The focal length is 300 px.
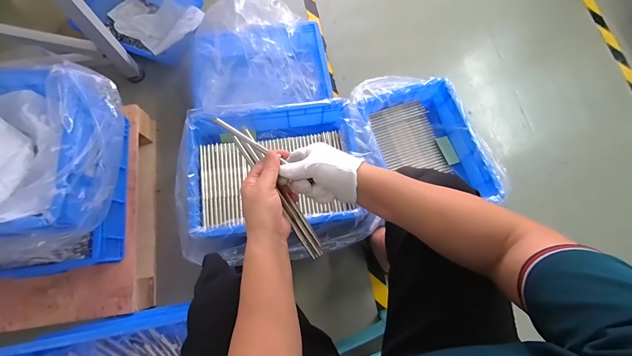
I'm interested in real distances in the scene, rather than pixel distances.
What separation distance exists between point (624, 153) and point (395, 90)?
2.769 feet

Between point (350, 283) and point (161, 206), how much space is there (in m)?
0.708

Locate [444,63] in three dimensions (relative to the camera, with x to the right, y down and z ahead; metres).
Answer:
(0.479, -0.425, 1.097)

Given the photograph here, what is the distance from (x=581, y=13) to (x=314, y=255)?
4.716ft

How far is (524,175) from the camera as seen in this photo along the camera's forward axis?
1111mm

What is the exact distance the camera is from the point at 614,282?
241mm

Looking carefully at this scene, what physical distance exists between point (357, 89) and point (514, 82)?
1.904ft

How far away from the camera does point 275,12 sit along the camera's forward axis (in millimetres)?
890

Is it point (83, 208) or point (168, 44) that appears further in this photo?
point (168, 44)

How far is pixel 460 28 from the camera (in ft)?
3.317

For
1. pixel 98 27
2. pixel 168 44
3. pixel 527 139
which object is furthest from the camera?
pixel 527 139

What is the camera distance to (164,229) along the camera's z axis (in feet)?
3.431

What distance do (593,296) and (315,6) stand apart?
1136 millimetres

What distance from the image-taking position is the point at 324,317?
80.3 centimetres

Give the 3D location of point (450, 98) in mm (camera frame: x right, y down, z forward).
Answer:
(409, -240, 894)

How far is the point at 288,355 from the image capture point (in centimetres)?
34.2

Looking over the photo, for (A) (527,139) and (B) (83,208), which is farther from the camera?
(A) (527,139)

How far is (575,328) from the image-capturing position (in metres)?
0.247

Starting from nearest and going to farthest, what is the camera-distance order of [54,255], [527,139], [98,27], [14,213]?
[14,213], [54,255], [98,27], [527,139]

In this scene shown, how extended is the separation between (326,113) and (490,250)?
533 mm

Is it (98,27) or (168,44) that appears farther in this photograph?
(168,44)

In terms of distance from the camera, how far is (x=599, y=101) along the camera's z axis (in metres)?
1.111

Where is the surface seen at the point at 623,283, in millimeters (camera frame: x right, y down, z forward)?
(247, 85, 237)
